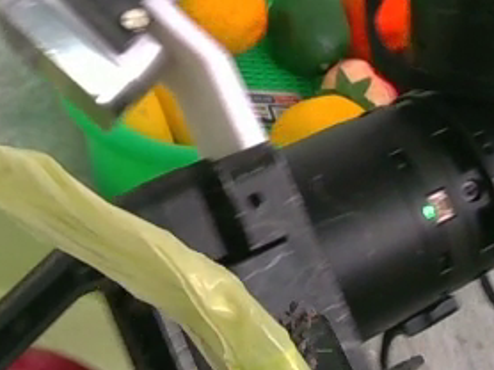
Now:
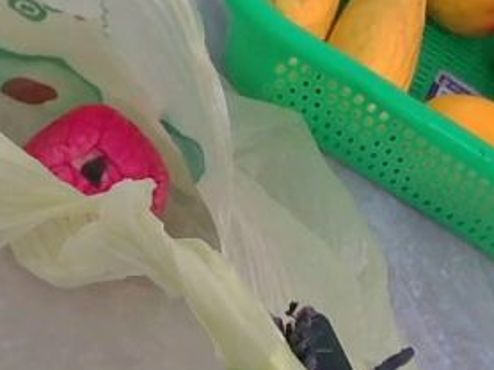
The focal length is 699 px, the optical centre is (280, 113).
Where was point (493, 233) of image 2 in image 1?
hidden
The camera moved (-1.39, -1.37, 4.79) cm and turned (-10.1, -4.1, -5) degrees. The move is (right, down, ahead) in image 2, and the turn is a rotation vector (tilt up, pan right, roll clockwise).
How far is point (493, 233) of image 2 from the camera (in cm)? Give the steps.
In image 1: hidden, so can't triangulate
Estimated depth ≈ 36.6 cm
